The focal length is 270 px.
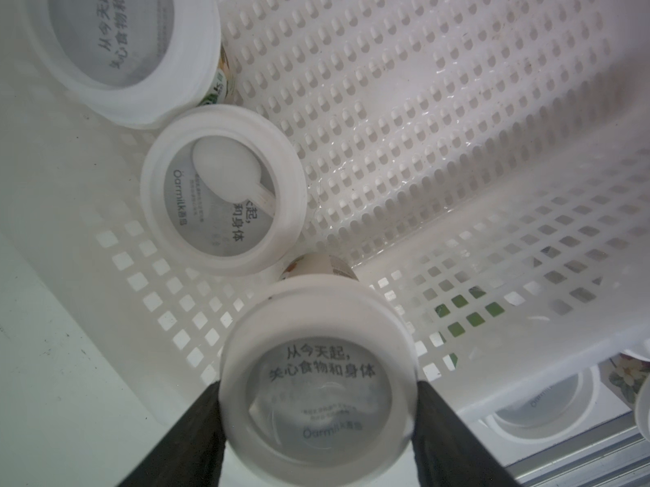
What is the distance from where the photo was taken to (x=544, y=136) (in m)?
0.187

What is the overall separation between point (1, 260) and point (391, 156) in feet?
0.993

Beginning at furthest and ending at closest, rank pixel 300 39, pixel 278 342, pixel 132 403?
pixel 132 403
pixel 300 39
pixel 278 342

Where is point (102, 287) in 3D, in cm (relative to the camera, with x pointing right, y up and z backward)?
(-8.5, -1.6, -10.2)

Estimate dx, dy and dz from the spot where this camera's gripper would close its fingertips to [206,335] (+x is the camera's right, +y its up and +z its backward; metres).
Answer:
(-0.056, 0.008, -0.035)

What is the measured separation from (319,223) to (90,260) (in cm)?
13.0

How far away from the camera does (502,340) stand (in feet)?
0.407

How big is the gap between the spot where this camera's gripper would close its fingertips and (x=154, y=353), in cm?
6.9

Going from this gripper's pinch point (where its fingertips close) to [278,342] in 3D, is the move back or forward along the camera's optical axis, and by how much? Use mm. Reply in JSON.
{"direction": "back", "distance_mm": 20}

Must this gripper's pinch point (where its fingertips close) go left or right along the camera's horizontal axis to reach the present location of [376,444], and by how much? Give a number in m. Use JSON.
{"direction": "right", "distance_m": 0.017}

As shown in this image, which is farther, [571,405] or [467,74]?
[467,74]

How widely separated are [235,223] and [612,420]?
14.35 inches

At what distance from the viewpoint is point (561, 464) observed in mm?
260

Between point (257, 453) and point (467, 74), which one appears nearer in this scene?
point (257, 453)

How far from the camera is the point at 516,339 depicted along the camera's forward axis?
0.399 feet

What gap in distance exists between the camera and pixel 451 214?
0.199 metres

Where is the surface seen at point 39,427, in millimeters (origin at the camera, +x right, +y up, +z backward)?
(-257, -155, -242)

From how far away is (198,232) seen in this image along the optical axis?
0.394 ft

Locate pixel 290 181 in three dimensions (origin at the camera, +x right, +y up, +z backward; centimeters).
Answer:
(-1.5, 2.5, -11.6)

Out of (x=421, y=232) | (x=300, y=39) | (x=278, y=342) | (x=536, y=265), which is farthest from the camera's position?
(x=421, y=232)

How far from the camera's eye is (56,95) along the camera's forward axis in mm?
108

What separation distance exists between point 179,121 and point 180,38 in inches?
1.07

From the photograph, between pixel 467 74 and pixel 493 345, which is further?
pixel 467 74

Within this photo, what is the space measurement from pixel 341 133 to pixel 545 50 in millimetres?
138

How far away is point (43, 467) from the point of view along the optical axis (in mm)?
253

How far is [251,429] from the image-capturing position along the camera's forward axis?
0.083 metres

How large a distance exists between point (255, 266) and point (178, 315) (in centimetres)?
4.0
